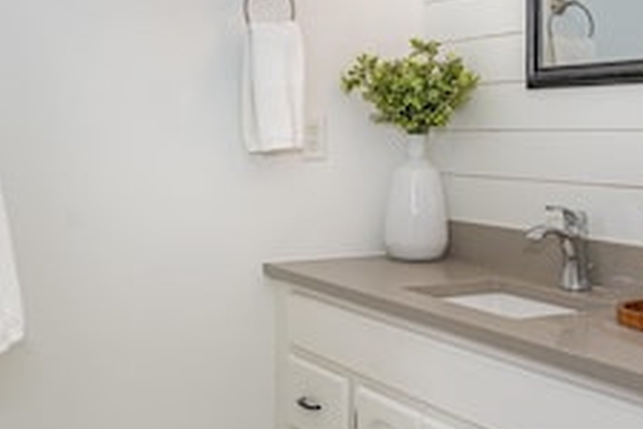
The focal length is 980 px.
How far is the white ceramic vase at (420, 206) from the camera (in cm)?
268.9
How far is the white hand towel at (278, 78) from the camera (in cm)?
256.1
